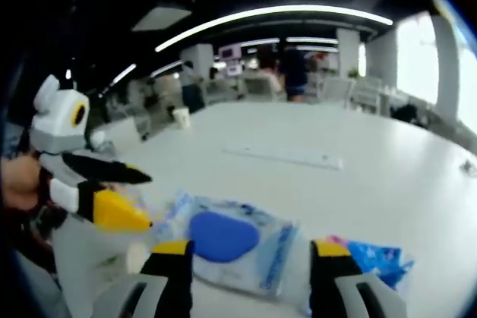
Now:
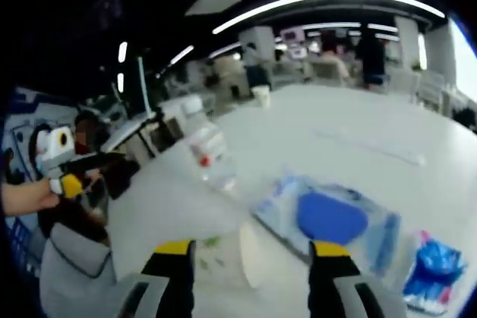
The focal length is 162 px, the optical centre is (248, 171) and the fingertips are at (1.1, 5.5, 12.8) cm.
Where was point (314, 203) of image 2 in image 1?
[204, 221]
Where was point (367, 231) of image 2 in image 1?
[258, 245]
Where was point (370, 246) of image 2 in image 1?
[260, 260]
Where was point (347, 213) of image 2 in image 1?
[237, 228]
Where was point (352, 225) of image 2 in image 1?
[242, 240]
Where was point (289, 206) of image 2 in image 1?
[182, 226]
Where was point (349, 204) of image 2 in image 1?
[239, 219]
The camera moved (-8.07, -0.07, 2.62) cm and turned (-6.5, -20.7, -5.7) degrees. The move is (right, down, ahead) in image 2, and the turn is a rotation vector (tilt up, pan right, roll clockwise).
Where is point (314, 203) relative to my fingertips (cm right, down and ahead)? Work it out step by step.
Match in image 1: (204, 221)
Lens distortion: too large to triangulate
Depth by eye: about 21.8 cm
Right of the camera: about 9.5 cm
Down from the camera: about 4.6 cm
Offset = (right, down, depth) - fingertips = (9.5, 4.6, 21.8) - (1.1, 5.5, 12.8) = (8.4, -0.9, 9.0) cm
Would closing now pinch that exact spot? no
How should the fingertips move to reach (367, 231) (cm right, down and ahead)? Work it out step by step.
Match in image 1: (258, 245)
Lens distortion: too large to triangulate
Depth by eye: about 15.3 cm
Right of the camera: about 15.0 cm
Down from the camera: about 7.7 cm
Offset = (right, down, depth) - fingertips = (15.0, 7.7, 15.3) - (1.1, 5.5, 12.8) = (13.9, 2.2, 2.5) cm
Would closing now pinch that exact spot? no
